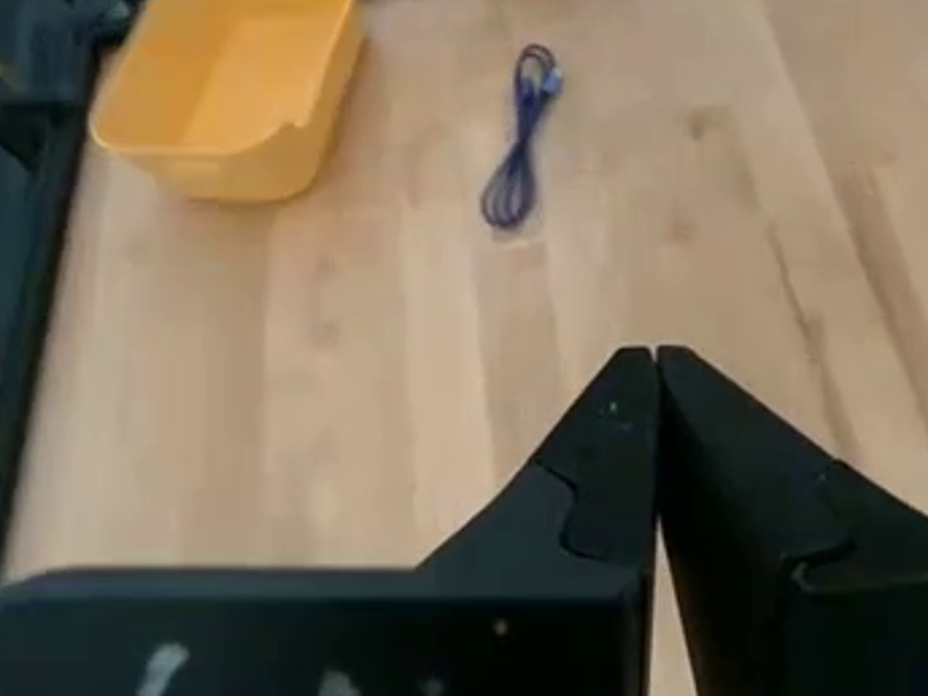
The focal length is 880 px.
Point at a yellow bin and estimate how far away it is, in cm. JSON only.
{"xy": [219, 101], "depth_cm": 67.4}
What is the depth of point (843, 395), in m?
0.477
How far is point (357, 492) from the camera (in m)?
0.497
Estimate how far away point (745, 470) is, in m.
0.072
